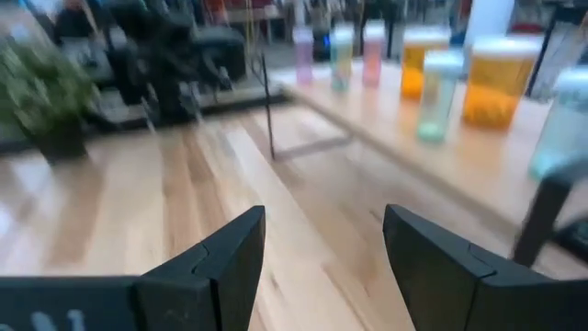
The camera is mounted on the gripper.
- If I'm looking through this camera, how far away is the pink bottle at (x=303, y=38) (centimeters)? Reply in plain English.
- It's roughly 39 centimeters from the lens.
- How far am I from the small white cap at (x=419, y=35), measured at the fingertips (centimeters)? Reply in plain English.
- I estimate 27 centimeters.
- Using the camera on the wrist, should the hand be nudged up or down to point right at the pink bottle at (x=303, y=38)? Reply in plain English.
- Up, as the camera sees it.
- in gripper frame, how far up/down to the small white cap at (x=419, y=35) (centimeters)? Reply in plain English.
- It's 8 centimeters up.
